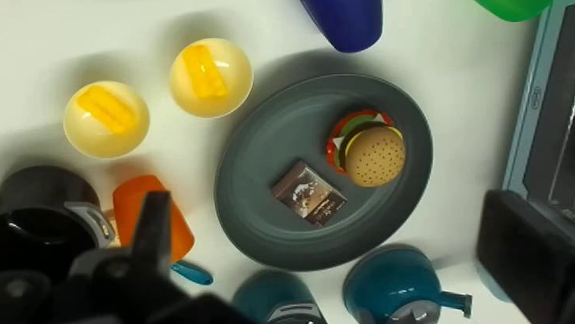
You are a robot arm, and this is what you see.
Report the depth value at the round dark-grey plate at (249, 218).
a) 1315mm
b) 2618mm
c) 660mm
c) 660mm
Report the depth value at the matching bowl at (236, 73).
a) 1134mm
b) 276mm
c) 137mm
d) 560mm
d) 560mm
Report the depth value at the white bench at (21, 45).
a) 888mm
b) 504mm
b) 504mm
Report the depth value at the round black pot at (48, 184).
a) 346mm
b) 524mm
b) 524mm
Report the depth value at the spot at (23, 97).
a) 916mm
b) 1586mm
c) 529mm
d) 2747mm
c) 529mm
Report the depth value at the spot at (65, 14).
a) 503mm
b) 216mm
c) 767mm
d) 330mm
a) 503mm
